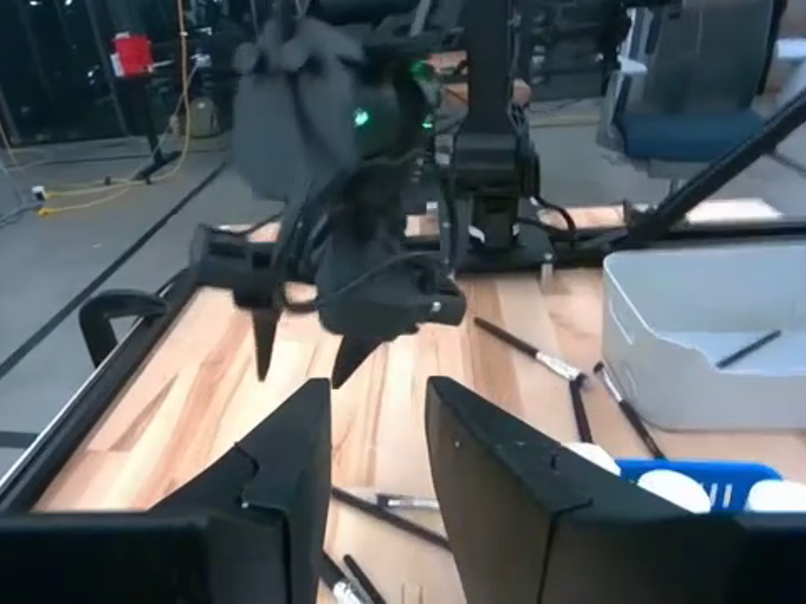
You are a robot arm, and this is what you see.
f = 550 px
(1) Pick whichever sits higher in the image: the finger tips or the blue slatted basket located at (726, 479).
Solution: the finger tips
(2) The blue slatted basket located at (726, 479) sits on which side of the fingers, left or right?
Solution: right
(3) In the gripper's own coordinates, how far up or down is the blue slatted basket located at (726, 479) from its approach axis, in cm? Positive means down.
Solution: 13.1
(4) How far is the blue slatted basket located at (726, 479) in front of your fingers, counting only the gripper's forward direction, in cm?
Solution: 14.5
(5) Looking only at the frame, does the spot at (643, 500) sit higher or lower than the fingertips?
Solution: lower
